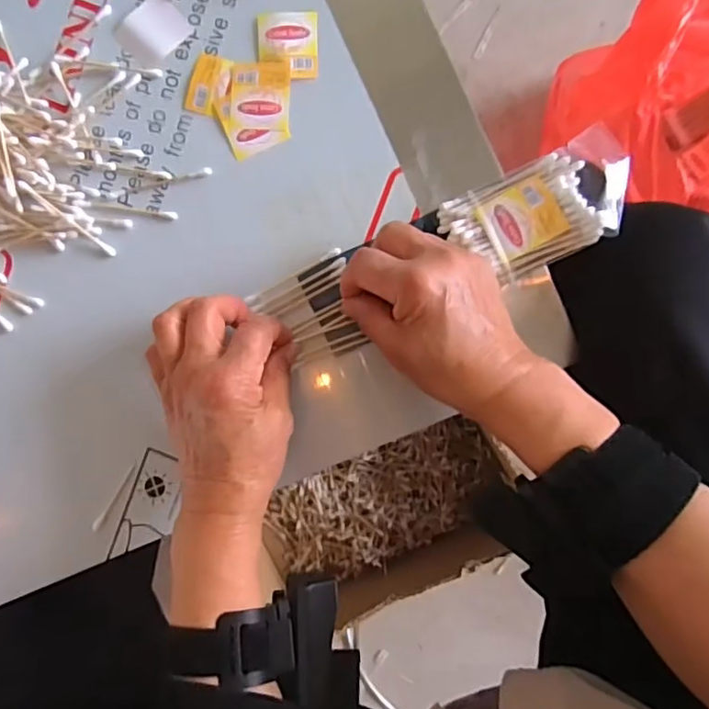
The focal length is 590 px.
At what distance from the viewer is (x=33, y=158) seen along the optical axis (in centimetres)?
37.2

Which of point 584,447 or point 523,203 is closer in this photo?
point 584,447

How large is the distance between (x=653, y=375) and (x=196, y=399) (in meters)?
0.257

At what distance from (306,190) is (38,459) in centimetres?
26.5

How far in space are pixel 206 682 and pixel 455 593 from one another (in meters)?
0.580

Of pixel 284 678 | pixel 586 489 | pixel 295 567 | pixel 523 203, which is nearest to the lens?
pixel 586 489

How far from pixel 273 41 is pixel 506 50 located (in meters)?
0.556

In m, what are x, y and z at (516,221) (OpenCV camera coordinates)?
(0.098, -0.081, 0.362)

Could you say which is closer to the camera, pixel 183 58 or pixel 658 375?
pixel 658 375

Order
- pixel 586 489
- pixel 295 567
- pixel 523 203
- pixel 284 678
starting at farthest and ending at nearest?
pixel 295 567
pixel 523 203
pixel 284 678
pixel 586 489

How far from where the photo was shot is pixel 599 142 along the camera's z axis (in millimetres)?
358

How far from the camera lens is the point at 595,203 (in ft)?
1.174

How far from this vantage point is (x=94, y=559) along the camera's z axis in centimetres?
39.7

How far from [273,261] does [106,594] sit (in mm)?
276

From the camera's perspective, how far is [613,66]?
0.574 m

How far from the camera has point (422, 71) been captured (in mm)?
374

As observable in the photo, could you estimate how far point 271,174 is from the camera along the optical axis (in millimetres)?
384

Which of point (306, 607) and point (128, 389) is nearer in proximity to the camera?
point (306, 607)

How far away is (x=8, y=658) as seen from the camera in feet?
1.309

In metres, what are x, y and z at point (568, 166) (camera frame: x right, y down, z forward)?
(0.128, -0.114, 0.361)

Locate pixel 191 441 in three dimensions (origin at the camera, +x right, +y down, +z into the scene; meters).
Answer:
(-0.093, 0.049, 0.328)

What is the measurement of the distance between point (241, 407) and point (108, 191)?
7.37 inches

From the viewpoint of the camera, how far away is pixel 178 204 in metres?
0.387
